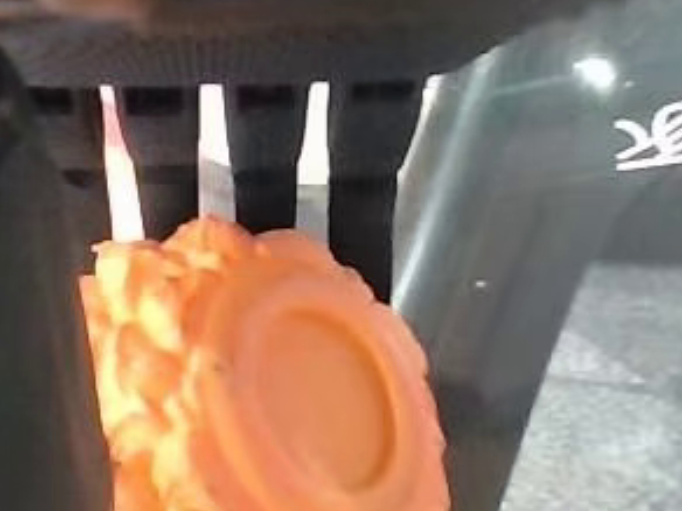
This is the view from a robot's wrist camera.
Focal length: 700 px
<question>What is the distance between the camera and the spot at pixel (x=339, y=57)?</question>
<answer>75 mm</answer>
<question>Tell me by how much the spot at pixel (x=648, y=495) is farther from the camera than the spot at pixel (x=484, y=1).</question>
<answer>119 mm</answer>
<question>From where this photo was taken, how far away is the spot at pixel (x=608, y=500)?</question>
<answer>191 mm</answer>
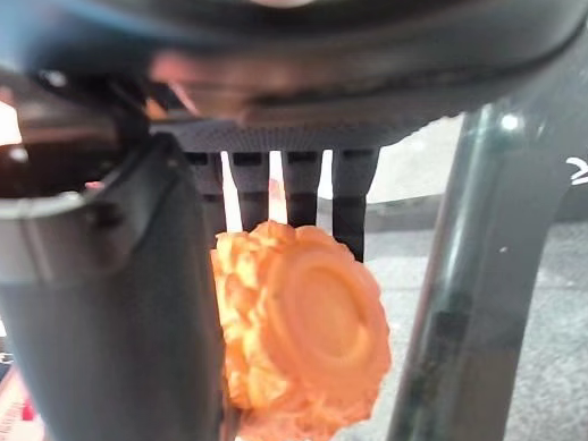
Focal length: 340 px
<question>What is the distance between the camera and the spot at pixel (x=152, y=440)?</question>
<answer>56 mm</answer>
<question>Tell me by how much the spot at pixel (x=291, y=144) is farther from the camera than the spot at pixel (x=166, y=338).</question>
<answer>22 mm</answer>
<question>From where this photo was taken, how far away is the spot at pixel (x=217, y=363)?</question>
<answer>69 mm</answer>
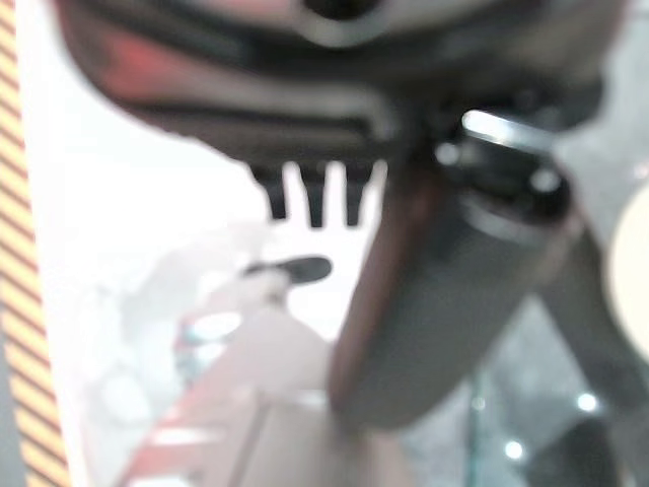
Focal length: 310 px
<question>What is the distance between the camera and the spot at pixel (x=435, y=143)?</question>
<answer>60 mm</answer>
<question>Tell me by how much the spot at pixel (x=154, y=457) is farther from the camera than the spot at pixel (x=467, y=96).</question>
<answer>73 mm</answer>
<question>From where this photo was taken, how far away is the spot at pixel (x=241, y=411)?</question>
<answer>146 mm</answer>
